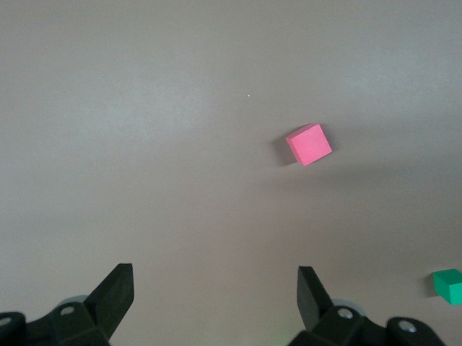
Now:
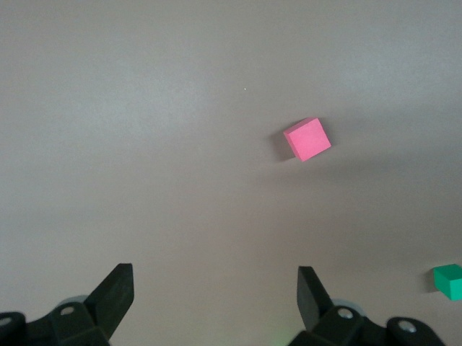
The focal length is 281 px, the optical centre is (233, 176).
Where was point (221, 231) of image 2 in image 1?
[224, 234]
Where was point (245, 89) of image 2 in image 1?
[249, 95]
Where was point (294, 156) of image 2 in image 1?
[296, 160]
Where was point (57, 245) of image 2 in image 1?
[62, 247]
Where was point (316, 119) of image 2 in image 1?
[318, 125]
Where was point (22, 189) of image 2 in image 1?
[29, 191]
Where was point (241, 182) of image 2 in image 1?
[244, 186]
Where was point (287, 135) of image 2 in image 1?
[289, 140]
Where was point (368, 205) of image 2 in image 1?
[368, 209]
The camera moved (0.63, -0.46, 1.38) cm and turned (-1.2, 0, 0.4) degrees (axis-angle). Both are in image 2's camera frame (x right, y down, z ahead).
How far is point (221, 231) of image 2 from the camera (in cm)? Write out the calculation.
Same point in image 1: (224, 234)
Lens distortion: small
With the camera's turn undone = (224, 234) rotated by (1.2, 0, -0.4) degrees = (224, 228)
Parallax in x = 224 - 221 = 3 px, too small to triangulate
Estimated depth ~ 61.6 cm
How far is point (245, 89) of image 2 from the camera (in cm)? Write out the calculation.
Same point in image 1: (249, 95)
Lens distortion: small
With the camera's turn undone = (249, 95) rotated by (1.2, 0, -0.4) degrees = (249, 88)
Parallax in x = 249 - 245 = 4 px, too small to triangulate
Estimated depth ~ 54.8 cm
